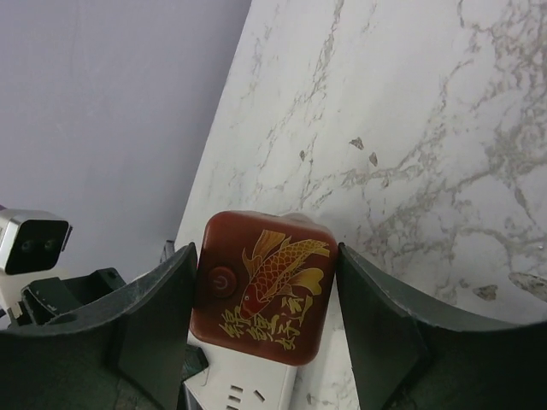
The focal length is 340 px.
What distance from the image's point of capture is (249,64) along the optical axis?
16.42 inches

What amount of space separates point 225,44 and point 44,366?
0.545 metres

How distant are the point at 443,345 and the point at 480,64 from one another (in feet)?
0.451

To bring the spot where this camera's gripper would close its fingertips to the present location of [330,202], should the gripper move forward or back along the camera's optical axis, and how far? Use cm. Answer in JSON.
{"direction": "forward", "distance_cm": 7.1}

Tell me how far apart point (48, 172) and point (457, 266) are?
585 mm

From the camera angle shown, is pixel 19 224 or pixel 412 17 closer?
pixel 412 17

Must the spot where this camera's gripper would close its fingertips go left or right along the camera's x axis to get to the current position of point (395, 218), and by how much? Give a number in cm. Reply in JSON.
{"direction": "right", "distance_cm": 6.5}

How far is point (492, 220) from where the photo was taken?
0.128 meters

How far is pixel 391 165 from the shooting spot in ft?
0.586

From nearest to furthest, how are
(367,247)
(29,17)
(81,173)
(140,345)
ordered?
1. (140,345)
2. (367,247)
3. (29,17)
4. (81,173)

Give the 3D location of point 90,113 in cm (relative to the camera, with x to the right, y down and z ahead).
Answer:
(-27.7, -14.1, 50.4)

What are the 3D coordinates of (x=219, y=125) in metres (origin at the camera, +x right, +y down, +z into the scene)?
(-0.077, -0.118, 0.487)

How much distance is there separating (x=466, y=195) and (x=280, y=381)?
0.142 m

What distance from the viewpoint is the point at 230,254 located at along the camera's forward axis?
0.435 feet

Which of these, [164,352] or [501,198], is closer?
[164,352]

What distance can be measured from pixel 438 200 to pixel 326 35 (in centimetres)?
17.8

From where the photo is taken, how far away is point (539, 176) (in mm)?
116

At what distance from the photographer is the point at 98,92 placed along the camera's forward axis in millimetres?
495

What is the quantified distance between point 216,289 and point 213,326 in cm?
1.5

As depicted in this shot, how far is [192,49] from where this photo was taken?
0.508 metres

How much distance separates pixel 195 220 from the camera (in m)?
0.505

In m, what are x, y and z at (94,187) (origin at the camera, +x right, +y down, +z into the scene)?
(-0.299, -0.031, 0.560)

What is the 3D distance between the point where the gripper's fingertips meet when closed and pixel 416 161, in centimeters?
8.6

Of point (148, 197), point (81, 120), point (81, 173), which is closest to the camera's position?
point (81, 120)

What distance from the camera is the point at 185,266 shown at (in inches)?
4.89

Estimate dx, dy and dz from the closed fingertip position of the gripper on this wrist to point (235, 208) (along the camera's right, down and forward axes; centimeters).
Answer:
(-3.8, -1.7, 21.8)

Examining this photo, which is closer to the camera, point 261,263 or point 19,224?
point 261,263
